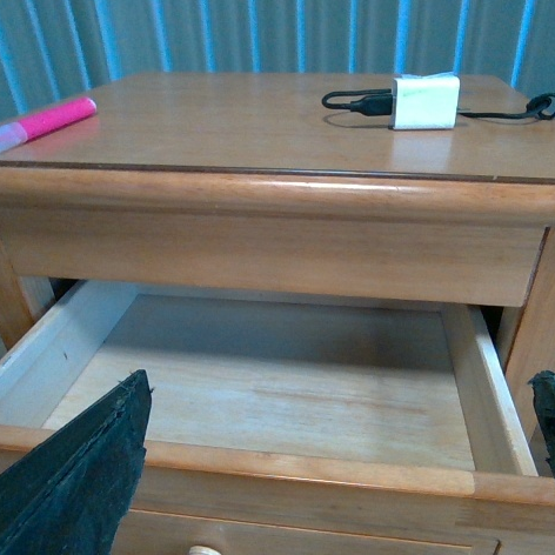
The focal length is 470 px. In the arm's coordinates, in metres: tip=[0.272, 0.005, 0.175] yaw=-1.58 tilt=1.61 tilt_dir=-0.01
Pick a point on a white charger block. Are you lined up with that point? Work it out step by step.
White charger block: at (426, 100)
Going straight down, the gripper lands at: (331, 471)
Offset right in the picture ≈ 0.090 m
Offset up in the picture ≈ 0.299 m
Picture right, in the arm's axes = (cos(yaw), sin(yaw)) = (cos(-1.58), sin(-1.58)) = (-0.009, -1.000)
Picture up, in the arm's axes = (-sin(yaw), cos(yaw)) = (1.000, -0.009)
Move = offset right · picture right + offset up · picture up = 0.090 · (-0.009, -1.000) + 0.299 · (1.000, -0.009) = (0.298, -0.093) m
New position = tip + move = (0.272, 0.005) + (0.298, -0.093) = (0.570, -0.088) m
Distance to move = √(0.298² + (-0.093)²) = 0.312 m
Lined up (within 0.02 m)? 0.312 ≥ 0.02, so no
